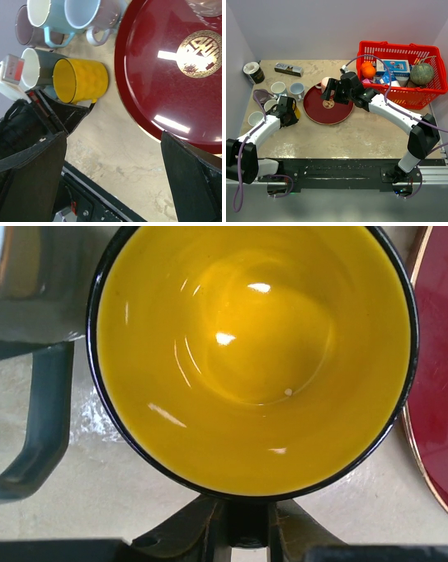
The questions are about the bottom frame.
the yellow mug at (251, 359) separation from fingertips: 5.6 centimetres
